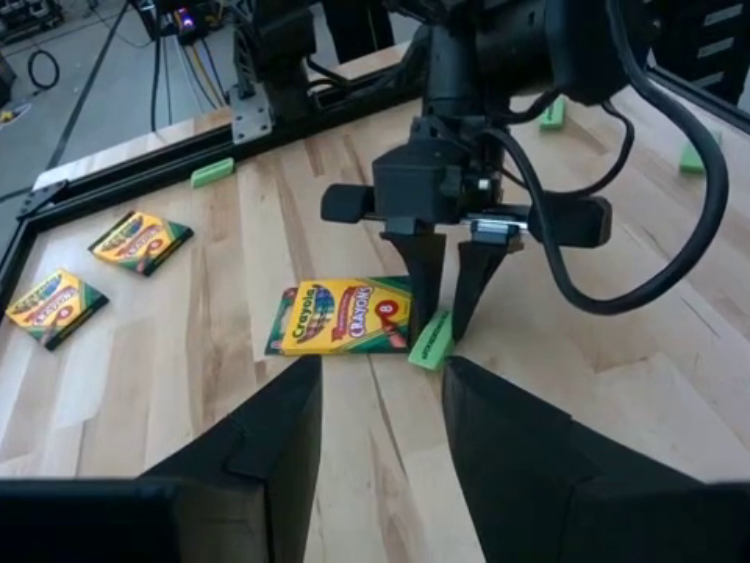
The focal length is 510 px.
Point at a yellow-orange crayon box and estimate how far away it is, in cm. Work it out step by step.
Position in the image: (61, 302)
Edges: (27, 331), (83, 282)
Size in pixels = √((83 - 27)² + (331 - 282)²) = 74 px
True size ≈ 6.9 cm
Depth = focal length × true size / size in pixels = 510 × 6.9 / 74 = 47.6 cm
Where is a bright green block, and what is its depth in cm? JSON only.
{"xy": [555, 124], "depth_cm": 49.5}
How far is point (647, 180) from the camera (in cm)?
41.6
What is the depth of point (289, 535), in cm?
7.3
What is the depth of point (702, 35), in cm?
61.4
